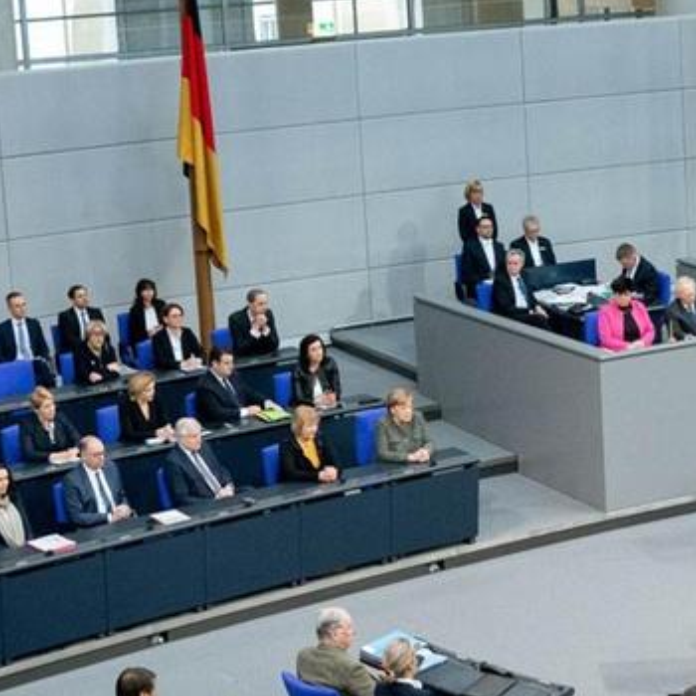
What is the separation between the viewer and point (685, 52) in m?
18.8

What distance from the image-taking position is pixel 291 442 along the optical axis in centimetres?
1240

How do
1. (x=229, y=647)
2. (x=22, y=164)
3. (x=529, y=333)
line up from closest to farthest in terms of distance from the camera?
1. (x=229, y=647)
2. (x=529, y=333)
3. (x=22, y=164)

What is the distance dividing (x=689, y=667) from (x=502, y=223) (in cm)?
817

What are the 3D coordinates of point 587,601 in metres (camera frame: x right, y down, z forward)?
(1.41, 1.49, 11.87)

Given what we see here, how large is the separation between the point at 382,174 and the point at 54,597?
7.74 metres

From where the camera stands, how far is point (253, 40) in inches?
755

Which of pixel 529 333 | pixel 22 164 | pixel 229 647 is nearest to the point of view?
pixel 229 647

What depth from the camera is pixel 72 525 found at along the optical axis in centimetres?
1187

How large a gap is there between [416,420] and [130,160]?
5.26 metres

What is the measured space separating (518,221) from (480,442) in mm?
4114

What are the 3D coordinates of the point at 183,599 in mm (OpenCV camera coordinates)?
(-939, 1442, 11678)

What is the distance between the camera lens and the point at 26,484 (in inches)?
484

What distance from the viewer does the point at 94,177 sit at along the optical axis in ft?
55.5

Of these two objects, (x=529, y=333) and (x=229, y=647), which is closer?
(x=229, y=647)

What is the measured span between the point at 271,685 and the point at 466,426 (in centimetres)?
462

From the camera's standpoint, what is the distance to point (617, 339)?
13936 mm

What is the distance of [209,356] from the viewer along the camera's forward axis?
14.2 meters

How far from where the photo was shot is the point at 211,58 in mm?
17399

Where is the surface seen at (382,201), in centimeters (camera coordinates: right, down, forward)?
(31, -130, 1807)

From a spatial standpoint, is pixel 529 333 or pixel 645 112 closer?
pixel 529 333

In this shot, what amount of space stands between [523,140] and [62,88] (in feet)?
14.1

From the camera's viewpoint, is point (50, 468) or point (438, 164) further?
point (438, 164)
